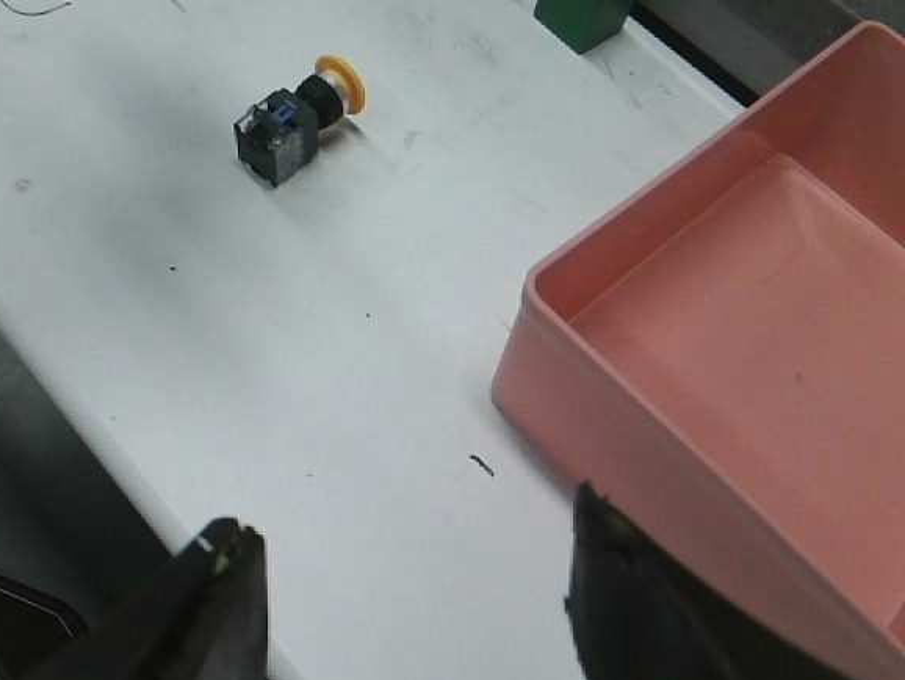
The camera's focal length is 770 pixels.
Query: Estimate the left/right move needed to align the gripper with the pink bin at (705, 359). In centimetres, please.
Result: right: 16.7 cm
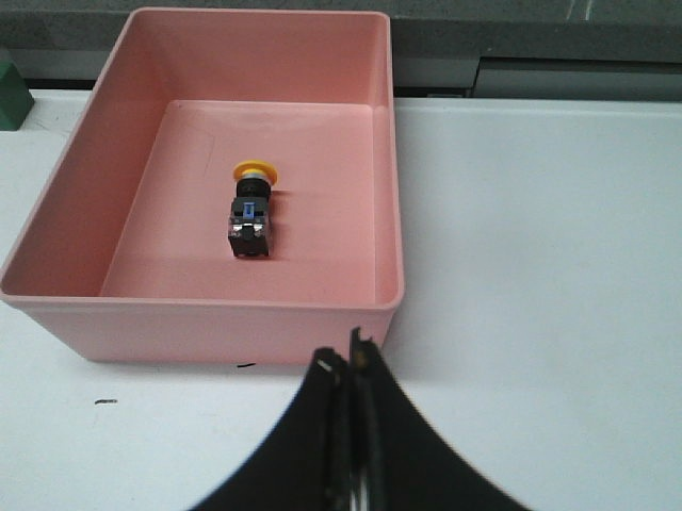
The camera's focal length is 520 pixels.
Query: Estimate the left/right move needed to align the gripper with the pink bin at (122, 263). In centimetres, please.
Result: left: 18.2 cm
